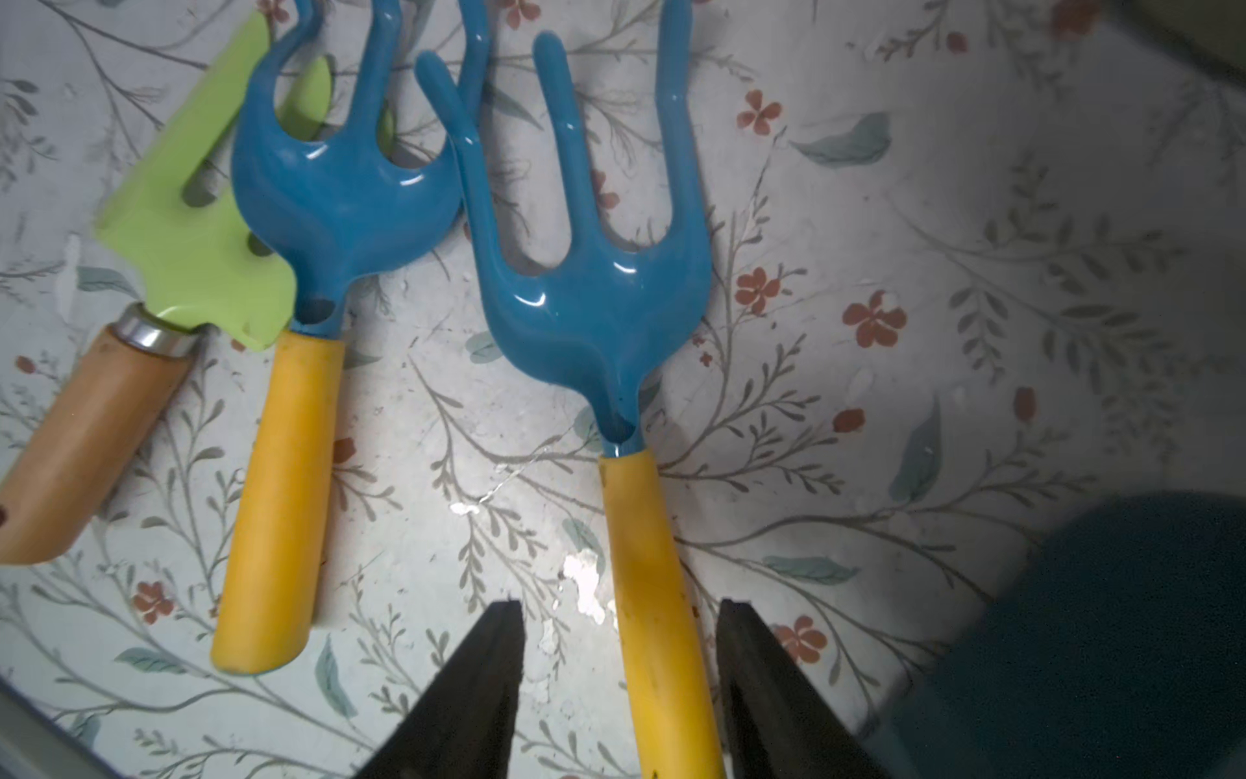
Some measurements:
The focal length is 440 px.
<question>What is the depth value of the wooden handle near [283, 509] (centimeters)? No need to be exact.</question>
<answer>Around 13 cm.</answer>
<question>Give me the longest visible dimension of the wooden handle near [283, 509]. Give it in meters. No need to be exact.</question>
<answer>It measures roughly 0.10 m.</answer>
